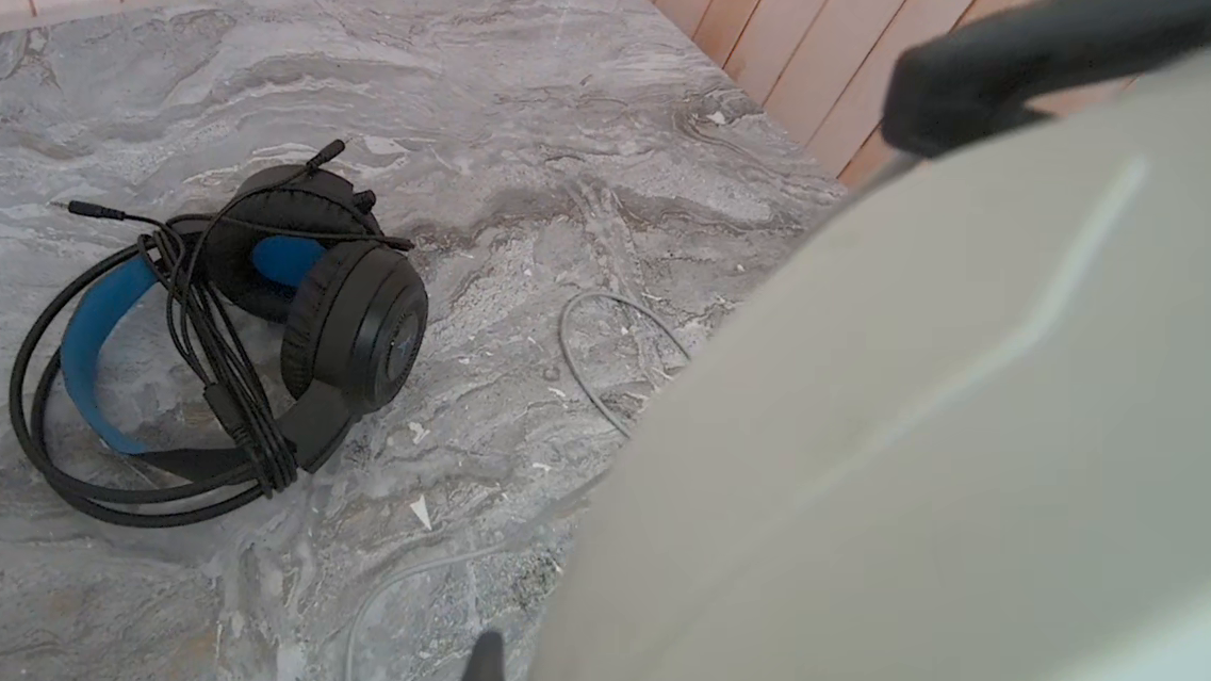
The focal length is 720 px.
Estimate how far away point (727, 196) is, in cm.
68.4
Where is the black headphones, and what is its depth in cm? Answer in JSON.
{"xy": [291, 254], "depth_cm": 44.2}
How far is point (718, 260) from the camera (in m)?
0.63
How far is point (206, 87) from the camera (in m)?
0.59
